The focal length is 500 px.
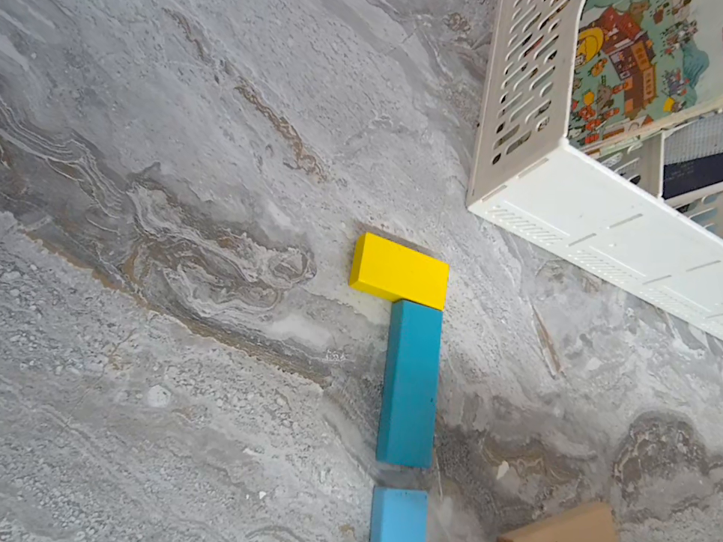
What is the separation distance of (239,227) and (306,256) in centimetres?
4.1

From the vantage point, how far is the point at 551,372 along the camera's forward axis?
1.160 ft

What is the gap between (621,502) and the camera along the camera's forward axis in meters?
0.351

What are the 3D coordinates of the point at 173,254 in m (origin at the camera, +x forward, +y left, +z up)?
(0.267, 0.098, 0.007)

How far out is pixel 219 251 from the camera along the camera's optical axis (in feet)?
0.910

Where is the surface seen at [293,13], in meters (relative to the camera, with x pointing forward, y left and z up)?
(0.338, 0.043, 0.153)

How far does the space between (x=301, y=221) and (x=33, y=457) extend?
172 millimetres

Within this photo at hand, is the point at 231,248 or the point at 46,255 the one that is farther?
the point at 231,248

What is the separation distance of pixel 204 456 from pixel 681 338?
0.396m

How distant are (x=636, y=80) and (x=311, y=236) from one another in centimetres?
21.8

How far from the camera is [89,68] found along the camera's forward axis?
0.275 metres

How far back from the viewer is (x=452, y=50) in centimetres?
38.9

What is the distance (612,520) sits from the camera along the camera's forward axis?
0.344 m

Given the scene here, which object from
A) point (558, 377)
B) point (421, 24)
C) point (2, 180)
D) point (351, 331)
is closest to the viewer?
point (2, 180)

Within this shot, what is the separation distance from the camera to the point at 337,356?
290 mm

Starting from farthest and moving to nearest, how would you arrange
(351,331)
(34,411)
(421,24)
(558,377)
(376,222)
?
(421,24), (558,377), (376,222), (351,331), (34,411)

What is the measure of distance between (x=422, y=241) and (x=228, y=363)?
146 mm

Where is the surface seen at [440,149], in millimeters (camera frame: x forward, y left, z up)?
(362, -56, 79)

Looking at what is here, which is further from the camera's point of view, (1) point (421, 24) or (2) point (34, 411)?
(1) point (421, 24)

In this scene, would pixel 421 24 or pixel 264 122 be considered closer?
pixel 264 122

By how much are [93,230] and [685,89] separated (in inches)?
12.84

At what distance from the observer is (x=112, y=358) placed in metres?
0.243

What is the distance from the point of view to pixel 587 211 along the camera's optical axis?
328mm
